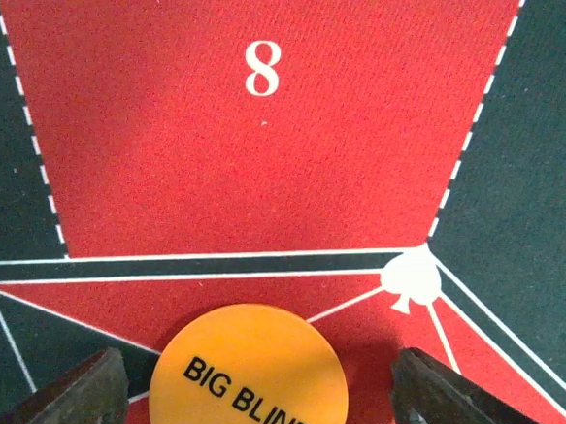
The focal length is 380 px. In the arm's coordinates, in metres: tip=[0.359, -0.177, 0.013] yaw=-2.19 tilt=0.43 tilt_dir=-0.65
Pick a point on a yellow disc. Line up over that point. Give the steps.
Yellow disc: at (249, 392)
Where the gripper would land: (257, 373)
Offset right in the image ≈ -0.001 m
Offset up in the image ≈ -0.002 m
Image right, in the arm's axes = (cos(yaw), sin(yaw)) = (cos(-2.19), sin(-2.19)) = (-0.580, -0.814)
Image up, in the arm's axes = (-sin(yaw), cos(yaw)) = (0.814, -0.580)
Move = offset right * image right + offset up * image up = -0.001 * (-0.580, -0.814) + (-0.002) * (0.814, -0.580) = (-0.001, 0.002) m
New position = tip + move = (0.359, -0.177) + (-0.001, 0.002) = (0.358, -0.175) m
Length of the move = sqrt((-0.001)^2 + 0.002^2) = 0.002 m
Lined up to begin with (within 0.02 m)? 0.002 < 0.02, so yes
